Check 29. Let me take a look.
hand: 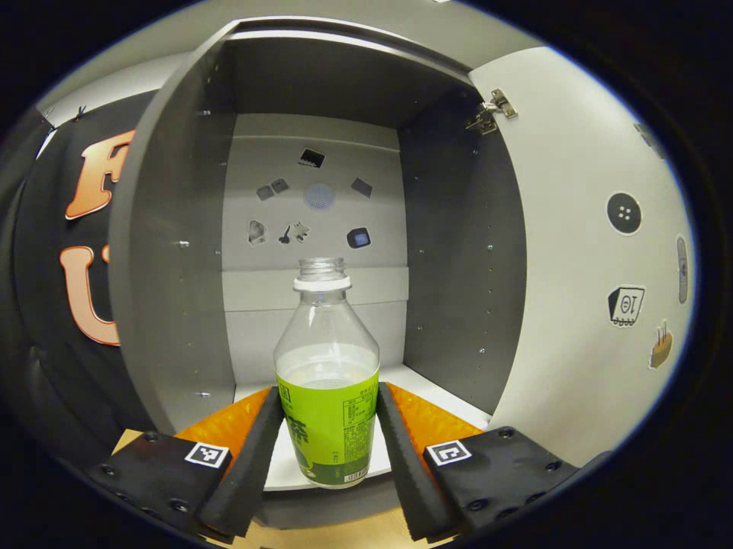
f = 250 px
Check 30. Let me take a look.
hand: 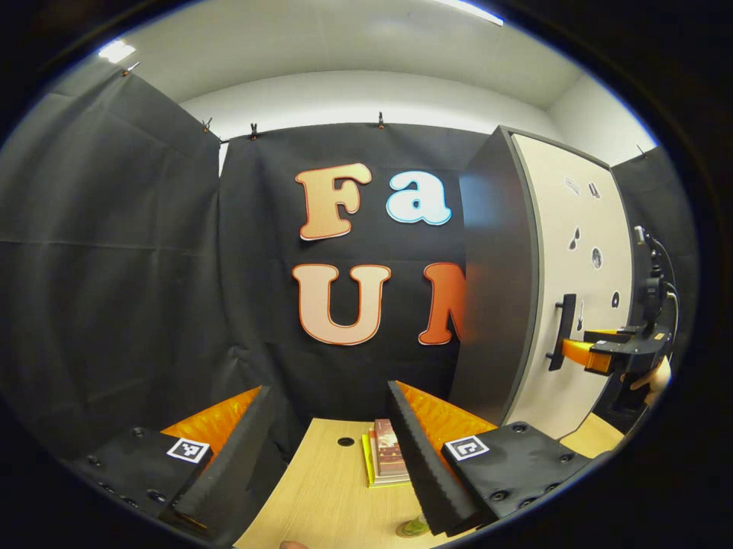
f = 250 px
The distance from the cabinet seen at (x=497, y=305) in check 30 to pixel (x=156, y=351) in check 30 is 84 centimeters.
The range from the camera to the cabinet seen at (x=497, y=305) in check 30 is 49 centimeters.
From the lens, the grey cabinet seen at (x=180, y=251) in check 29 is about 17 centimeters away.
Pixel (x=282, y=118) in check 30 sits 95 centimeters from the camera.
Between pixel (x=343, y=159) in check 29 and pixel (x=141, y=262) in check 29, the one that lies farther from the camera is pixel (x=343, y=159) in check 29.
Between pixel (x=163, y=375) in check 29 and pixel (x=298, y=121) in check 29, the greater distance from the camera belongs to pixel (x=298, y=121) in check 29.
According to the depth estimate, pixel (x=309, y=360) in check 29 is 11 centimeters from the camera.
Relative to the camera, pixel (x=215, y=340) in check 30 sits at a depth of 69 centimeters.
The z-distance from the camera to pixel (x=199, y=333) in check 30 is 62 centimeters.
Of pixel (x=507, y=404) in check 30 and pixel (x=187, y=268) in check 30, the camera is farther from pixel (x=187, y=268) in check 30.
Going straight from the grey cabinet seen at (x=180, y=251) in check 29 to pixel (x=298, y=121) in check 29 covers 44 centimeters.
